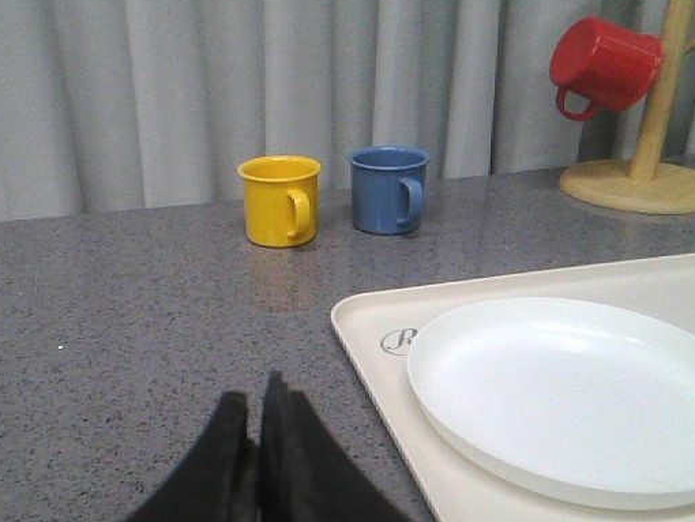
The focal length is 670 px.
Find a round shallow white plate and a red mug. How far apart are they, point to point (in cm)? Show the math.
Round shallow white plate: pixel (570, 398), depth ≈ 38.7 cm
Red mug: pixel (603, 62), depth ≈ 61.8 cm
Offset in the image plane ≈ 30.2 cm
Depth offset = 61.8 − 38.7 = 23.1 cm
Distance = √(offset in the image plane² + depth offset²) = √(30.2² + 23.1²) = 38.0 cm
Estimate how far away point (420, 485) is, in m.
0.321
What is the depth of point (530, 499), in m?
0.320
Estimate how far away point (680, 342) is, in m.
0.405
